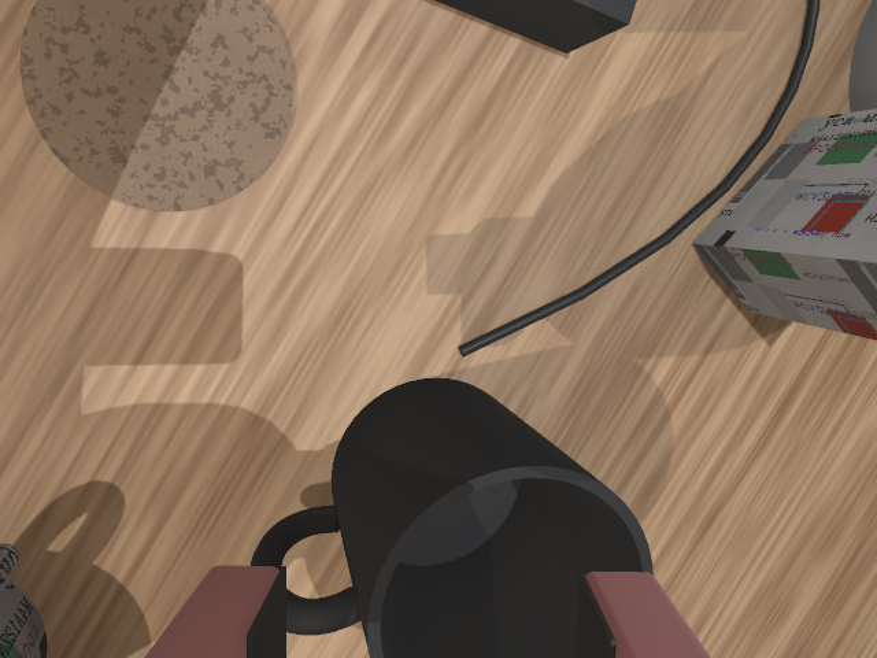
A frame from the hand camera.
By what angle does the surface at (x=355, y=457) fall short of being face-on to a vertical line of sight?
approximately 89 degrees
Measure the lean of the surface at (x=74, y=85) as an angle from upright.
approximately 90 degrees
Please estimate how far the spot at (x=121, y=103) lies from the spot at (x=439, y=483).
approximately 16.4 centimeters
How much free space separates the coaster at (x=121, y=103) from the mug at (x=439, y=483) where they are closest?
approximately 9.4 centimeters
